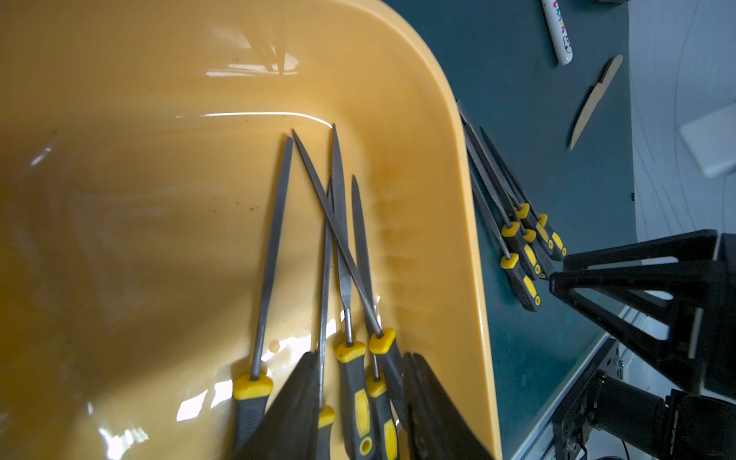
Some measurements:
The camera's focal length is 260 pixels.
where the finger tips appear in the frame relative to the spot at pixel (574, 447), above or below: above
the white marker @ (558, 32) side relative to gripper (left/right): right
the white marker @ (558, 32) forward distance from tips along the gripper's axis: 26 cm
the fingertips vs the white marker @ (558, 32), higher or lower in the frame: lower
